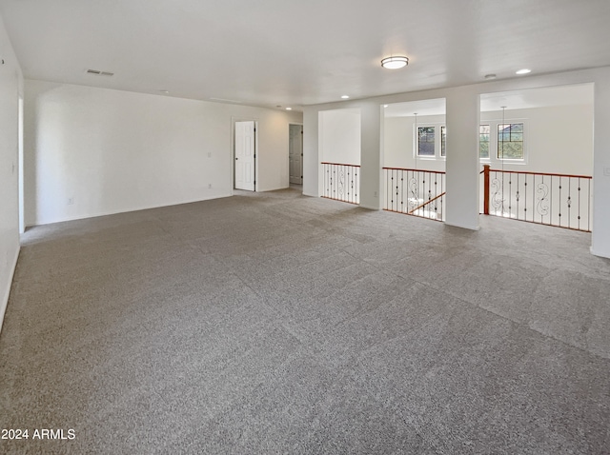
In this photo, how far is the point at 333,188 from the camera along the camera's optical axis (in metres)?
9.96

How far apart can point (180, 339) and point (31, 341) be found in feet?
3.52

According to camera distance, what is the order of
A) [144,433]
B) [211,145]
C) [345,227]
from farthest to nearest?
[211,145]
[345,227]
[144,433]

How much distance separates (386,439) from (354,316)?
1260 millimetres

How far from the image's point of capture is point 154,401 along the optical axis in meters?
1.90

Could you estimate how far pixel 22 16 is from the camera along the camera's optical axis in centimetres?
307

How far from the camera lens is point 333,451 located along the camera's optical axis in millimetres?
1588

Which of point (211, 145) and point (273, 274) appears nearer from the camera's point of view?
point (273, 274)

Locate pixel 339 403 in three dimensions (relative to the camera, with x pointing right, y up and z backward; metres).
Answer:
(0.19, -0.97, -1.90)

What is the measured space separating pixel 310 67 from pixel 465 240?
11.4ft

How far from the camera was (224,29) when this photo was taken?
326 cm

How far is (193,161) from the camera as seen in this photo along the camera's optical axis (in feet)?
27.9

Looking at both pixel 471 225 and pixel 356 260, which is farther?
pixel 471 225

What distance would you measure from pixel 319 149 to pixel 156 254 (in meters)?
5.72

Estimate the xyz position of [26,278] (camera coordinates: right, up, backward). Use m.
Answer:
(-3.00, -0.55, -3.71)

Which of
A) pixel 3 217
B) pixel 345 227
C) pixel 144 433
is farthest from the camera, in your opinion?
pixel 345 227

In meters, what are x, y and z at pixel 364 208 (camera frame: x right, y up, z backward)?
(1.35, 0.42, -7.83)

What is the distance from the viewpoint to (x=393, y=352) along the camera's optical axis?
2.39 meters

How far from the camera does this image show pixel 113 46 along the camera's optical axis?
3.90 metres

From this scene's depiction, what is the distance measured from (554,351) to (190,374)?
247 centimetres

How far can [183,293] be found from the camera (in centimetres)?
335

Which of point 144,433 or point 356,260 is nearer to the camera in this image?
point 144,433

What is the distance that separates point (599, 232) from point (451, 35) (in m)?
3.42
